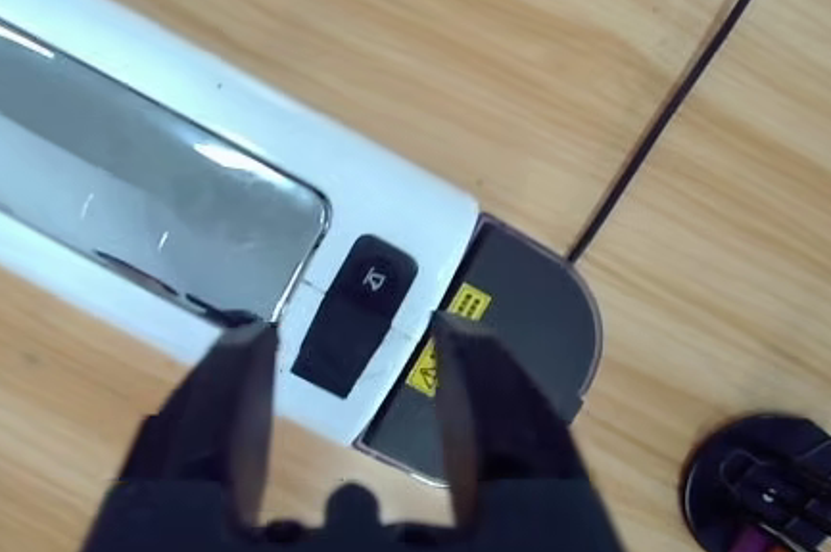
Would the black button make it through a 32 mm-wide passage?
yes

How much does the black button measure along its longest side?
approximately 47 mm

